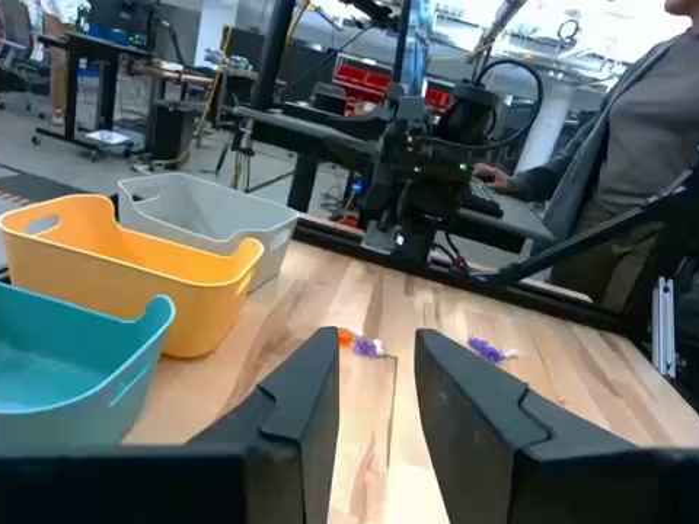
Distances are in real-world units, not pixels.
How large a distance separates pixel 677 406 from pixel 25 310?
0.677m

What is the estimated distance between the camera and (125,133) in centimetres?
464.3

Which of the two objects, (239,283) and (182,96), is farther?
(182,96)

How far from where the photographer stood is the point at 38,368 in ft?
1.084

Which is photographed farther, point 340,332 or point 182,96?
point 182,96

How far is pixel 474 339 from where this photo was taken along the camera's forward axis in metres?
0.583

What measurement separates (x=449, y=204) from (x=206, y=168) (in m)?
4.266

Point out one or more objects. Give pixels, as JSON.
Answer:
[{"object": "person", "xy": [682, 131]}]

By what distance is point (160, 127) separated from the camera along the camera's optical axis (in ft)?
14.000

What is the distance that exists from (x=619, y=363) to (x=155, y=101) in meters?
4.548

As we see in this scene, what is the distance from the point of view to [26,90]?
4993 mm

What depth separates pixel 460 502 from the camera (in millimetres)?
79

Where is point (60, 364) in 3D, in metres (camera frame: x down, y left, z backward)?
(0.076, 0.213, -0.338)

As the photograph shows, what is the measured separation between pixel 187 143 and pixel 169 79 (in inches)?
23.49

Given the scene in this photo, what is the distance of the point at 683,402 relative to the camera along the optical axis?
57.4 centimetres

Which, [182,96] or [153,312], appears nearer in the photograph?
[153,312]

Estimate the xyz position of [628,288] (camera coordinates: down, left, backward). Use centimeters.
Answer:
(4.7, -48.1, -82.4)

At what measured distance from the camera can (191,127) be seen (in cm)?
446.7
